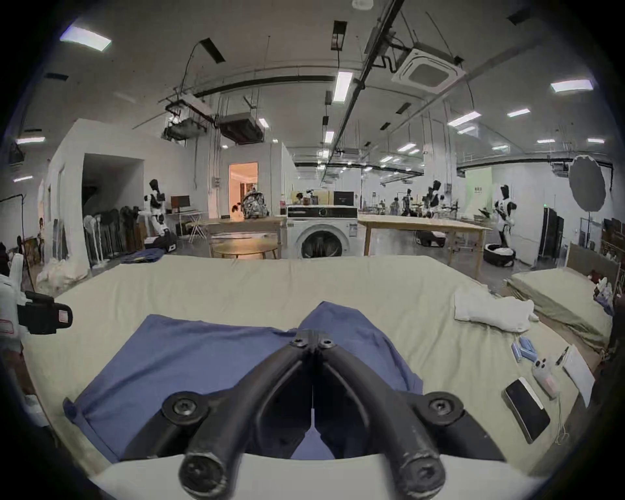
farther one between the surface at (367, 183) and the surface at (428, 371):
surface at (367, 183)
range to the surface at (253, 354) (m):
0.35
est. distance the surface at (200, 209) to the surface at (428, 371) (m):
6.62
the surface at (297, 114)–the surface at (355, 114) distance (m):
2.65
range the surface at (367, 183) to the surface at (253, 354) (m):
8.12
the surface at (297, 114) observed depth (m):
7.02
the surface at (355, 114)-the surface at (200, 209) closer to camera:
surface at (200, 209)
